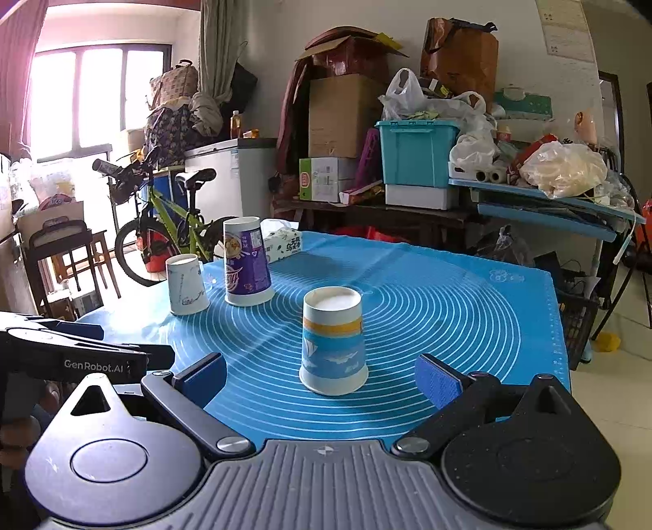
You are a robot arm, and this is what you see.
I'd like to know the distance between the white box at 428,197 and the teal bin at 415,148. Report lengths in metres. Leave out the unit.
0.20
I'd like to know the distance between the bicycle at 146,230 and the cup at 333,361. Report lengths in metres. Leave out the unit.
1.53
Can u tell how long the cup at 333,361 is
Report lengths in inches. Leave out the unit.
4
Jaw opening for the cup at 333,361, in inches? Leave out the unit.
2
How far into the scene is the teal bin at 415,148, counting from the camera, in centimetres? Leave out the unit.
106
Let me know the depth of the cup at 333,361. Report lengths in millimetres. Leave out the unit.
261
